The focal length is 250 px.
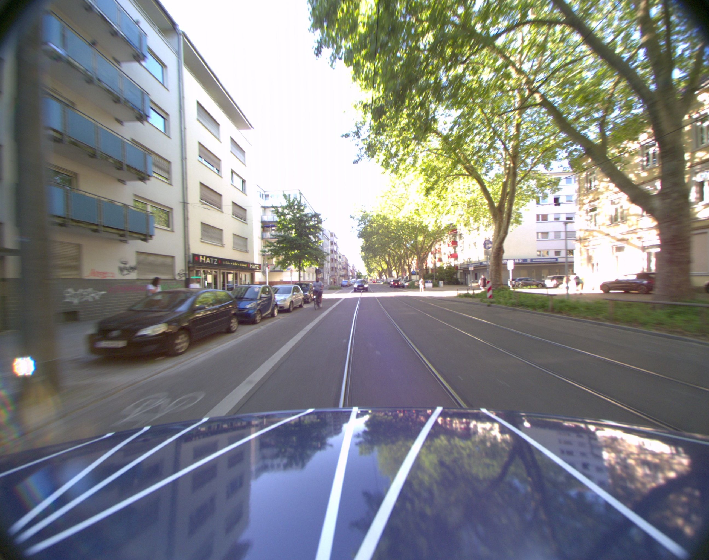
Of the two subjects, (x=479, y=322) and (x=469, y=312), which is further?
(x=469, y=312)

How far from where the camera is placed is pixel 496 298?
1724 centimetres

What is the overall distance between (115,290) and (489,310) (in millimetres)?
17980

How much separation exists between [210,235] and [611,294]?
2982 cm

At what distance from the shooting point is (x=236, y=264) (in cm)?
2058

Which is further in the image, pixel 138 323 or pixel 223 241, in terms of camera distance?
pixel 223 241

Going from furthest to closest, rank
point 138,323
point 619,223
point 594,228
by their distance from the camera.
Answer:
point 594,228 → point 619,223 → point 138,323

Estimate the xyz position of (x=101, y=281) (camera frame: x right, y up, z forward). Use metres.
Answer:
(-10.68, 0.07, 10.45)

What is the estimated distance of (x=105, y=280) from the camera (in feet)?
35.1

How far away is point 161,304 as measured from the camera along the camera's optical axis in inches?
244

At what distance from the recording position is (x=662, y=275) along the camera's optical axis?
27.3 feet

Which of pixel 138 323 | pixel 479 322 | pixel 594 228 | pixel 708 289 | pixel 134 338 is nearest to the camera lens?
pixel 134 338

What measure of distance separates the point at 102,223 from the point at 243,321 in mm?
6492

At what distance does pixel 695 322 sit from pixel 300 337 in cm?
1132

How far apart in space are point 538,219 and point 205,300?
4965cm

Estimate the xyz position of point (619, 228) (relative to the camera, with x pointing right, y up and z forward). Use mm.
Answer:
(21580, 4472, 20394)

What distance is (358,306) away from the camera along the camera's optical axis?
53.9ft

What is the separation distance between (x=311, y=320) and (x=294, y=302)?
3.11 metres

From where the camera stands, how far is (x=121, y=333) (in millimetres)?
4908

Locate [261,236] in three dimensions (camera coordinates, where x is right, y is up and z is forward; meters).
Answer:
(-15.65, 7.67, 41.22)

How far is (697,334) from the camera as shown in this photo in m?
6.52

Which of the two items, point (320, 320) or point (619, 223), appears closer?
point (320, 320)

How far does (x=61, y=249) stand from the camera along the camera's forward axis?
924 centimetres
